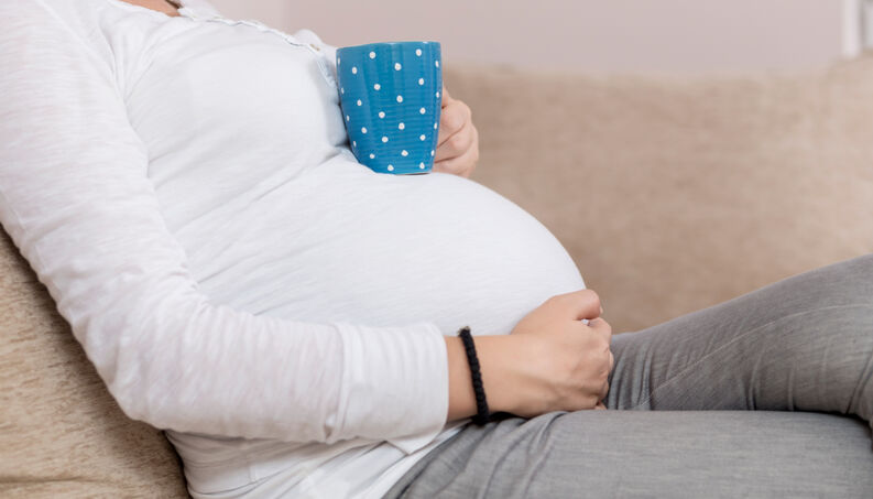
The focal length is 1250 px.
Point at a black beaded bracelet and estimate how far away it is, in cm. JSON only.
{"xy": [475, 377], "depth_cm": 87.3}
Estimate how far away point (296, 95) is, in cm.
99.7
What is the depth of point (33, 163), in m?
0.836
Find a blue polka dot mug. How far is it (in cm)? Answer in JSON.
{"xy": [392, 104], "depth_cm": 98.8}
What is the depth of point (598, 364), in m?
0.950
